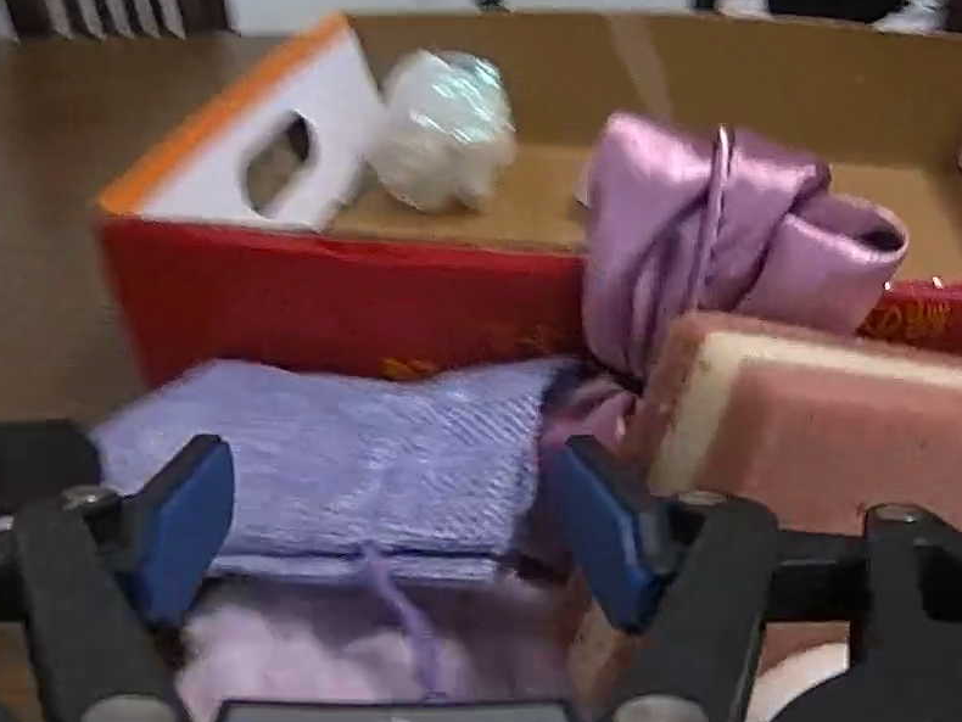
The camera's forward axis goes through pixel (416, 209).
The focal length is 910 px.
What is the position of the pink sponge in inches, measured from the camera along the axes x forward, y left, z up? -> (4.9, -2.8, -1.1)
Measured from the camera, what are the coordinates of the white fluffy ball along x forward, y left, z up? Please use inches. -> (14.3, -0.7, 1.8)
